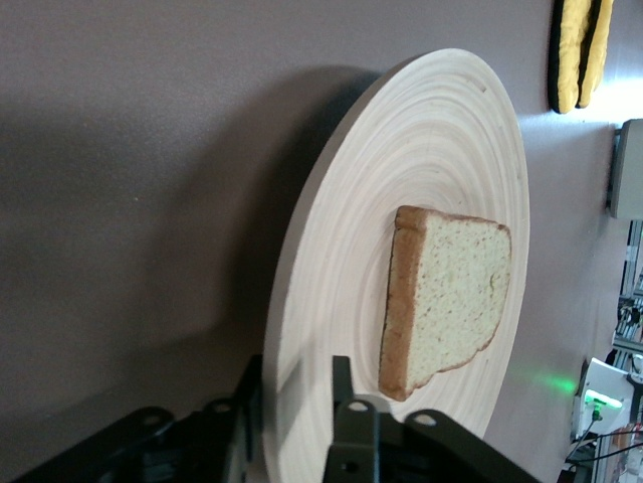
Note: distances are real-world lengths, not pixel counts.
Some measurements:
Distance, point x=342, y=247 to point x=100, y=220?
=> around 9.9 centimetres
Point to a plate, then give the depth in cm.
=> x=443, y=151, 24.7 centimetres
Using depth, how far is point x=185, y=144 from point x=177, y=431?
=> around 10.0 centimetres
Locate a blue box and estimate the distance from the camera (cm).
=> blue box not found
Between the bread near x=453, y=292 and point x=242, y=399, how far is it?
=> around 17.8 centimetres
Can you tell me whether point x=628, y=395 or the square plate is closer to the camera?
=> not visible
